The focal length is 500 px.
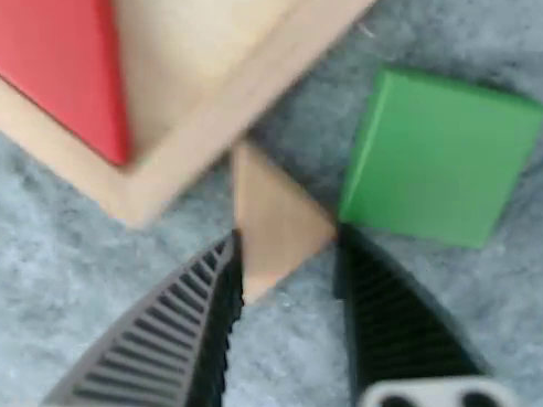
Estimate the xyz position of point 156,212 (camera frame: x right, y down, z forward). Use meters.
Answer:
(-0.025, 0.002, 0.110)

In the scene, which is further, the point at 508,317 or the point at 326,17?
the point at 508,317

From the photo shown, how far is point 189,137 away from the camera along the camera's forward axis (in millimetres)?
100

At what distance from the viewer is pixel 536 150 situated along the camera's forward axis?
105 millimetres

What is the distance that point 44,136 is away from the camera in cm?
10.0

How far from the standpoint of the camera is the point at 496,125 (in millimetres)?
97

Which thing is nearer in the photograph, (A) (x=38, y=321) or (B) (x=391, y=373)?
(B) (x=391, y=373)

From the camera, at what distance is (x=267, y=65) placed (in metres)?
0.091

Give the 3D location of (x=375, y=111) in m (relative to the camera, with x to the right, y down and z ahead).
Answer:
(0.021, -0.018, 0.097)

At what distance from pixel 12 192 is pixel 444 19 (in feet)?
0.328

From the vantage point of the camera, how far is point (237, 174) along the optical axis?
109 millimetres

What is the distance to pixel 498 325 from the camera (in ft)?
0.451

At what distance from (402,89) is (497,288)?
0.216 feet

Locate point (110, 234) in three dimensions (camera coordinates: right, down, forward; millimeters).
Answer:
(-39, 7, 124)

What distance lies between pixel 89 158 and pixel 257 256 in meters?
0.044

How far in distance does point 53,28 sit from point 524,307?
129 mm

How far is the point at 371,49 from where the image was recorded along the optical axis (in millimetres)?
95

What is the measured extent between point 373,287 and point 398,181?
23 millimetres

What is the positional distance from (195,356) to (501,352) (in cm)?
9.8

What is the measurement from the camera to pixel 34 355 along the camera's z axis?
148 mm
